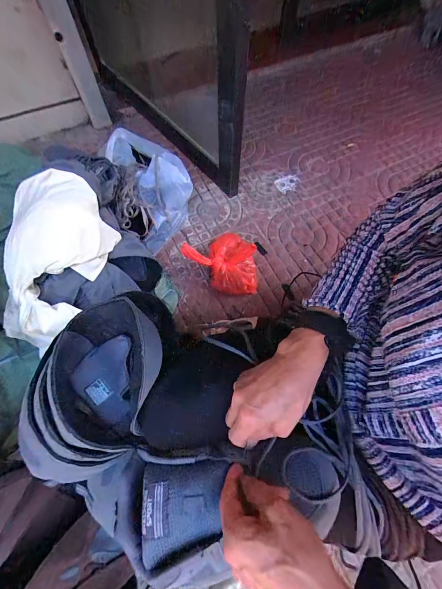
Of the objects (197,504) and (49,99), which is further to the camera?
(49,99)

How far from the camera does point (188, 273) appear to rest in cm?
88.7

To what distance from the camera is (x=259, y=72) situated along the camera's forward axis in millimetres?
837

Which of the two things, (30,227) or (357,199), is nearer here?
(30,227)

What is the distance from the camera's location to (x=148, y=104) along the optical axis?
108.6 cm

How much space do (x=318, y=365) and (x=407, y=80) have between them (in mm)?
1572

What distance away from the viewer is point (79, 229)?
2.128ft

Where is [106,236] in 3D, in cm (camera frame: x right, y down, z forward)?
(-30.4, -15.5, 71.9)

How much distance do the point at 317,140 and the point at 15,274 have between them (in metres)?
1.26

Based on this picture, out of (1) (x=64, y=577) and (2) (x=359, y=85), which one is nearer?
(1) (x=64, y=577)

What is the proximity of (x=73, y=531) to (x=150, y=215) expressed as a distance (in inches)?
30.15

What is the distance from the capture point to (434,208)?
24.3cm

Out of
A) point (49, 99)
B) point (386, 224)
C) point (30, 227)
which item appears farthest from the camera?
point (49, 99)

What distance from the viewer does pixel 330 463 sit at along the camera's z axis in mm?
309

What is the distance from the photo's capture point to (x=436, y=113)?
48.79 inches

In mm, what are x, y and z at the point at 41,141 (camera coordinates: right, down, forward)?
(-756, -648, 1129)

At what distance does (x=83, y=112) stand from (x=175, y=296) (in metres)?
0.88

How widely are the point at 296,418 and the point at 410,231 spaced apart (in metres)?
0.22

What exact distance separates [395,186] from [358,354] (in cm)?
105.4

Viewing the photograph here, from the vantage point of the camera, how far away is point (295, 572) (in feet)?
0.64

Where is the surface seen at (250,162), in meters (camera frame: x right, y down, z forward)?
(0.120, -0.537, 1.088)

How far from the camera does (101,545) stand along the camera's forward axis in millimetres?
423

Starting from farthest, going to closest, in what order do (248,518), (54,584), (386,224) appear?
(54,584)
(386,224)
(248,518)
